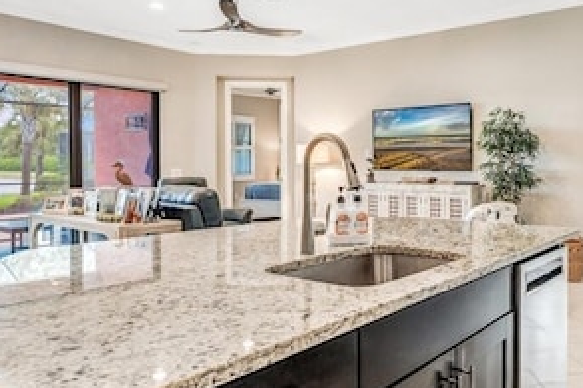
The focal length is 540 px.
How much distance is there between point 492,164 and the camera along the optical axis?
18.2 feet

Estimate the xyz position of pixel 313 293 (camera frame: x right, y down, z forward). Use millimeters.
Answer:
(57, 228, 1261)

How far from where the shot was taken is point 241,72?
7.79 meters

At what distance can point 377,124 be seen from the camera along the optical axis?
6936 millimetres

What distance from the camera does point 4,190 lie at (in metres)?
6.21

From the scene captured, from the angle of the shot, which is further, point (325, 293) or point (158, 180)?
point (158, 180)

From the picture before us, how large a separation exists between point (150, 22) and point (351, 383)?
6.04 metres

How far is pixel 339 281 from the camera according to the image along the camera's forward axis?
1919 millimetres

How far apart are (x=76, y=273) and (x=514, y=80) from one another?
17.5ft

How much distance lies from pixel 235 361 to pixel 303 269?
87cm

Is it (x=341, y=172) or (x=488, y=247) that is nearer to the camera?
(x=488, y=247)

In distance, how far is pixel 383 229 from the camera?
2324 mm

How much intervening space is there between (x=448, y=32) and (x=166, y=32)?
3447 mm

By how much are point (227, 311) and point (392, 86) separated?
6111 mm

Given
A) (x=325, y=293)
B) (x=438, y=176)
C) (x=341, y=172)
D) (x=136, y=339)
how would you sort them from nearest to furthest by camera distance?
(x=136, y=339) → (x=325, y=293) → (x=438, y=176) → (x=341, y=172)

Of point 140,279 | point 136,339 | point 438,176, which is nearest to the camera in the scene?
point 136,339

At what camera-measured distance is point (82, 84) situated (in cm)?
674

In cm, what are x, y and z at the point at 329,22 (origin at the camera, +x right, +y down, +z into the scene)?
(47, -203, 633)

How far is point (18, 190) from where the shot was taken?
6322 millimetres

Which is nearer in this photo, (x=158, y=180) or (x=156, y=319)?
(x=156, y=319)

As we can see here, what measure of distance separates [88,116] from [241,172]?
4.21 meters

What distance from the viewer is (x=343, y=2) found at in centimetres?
555

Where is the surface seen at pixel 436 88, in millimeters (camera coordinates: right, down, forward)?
(1786, -1286, 6406)
